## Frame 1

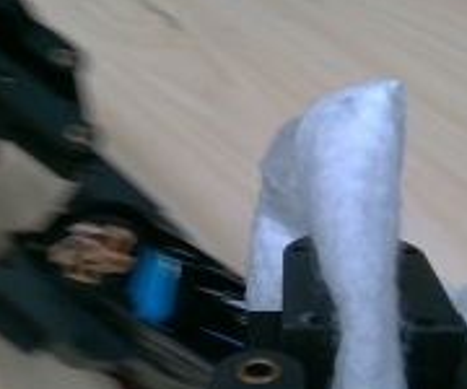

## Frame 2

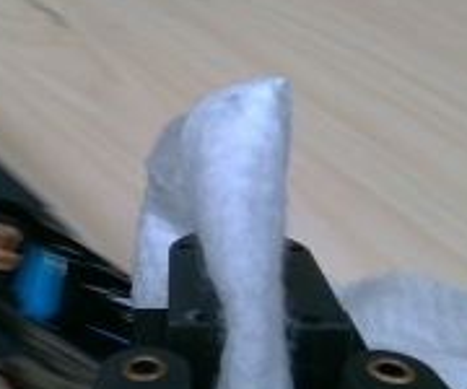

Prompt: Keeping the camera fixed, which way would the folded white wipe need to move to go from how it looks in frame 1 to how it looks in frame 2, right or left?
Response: left

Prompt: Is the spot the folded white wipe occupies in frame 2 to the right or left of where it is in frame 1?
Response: left

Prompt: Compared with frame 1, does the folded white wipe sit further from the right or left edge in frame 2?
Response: right

